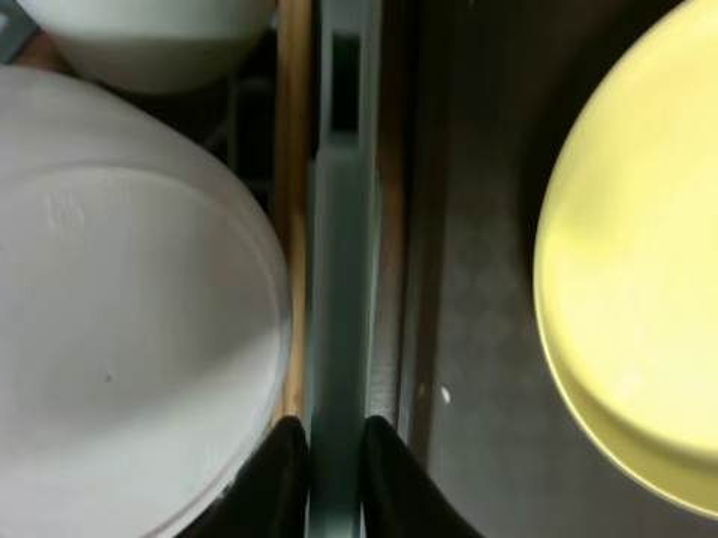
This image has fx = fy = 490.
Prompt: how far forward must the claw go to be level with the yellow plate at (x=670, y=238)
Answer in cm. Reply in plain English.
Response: Projected onto the approach axis, the distance from the fingertips to the yellow plate comes to 8.8 centimetres.

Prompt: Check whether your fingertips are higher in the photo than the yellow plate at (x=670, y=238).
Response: No.

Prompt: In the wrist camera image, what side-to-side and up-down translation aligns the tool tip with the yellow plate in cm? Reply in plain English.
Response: For the TCP to aim directly at the yellow plate, the required in-plane correction is 12.3 centimetres to the right and 0.7 centimetres up.

